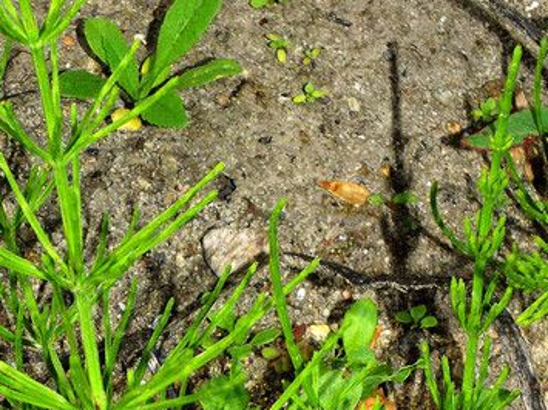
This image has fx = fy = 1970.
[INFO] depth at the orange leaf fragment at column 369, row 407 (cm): 45
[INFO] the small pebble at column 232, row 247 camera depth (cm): 46
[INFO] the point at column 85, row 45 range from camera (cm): 48
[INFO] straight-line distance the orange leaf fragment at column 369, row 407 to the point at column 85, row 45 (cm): 11
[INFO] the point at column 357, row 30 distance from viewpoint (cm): 48
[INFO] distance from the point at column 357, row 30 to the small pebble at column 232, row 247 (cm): 7
